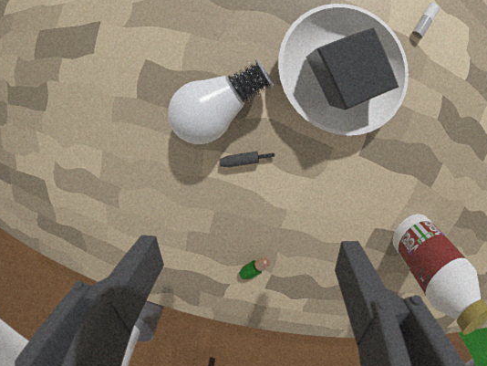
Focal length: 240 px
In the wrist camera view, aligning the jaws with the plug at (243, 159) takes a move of 1.0 centimetres left and 2.3 centimetres up.
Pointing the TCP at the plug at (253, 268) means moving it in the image down.
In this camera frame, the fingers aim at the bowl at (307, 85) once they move up.
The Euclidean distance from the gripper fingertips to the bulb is 9.7 centimetres.
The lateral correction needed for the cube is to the right.
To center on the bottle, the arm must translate right.
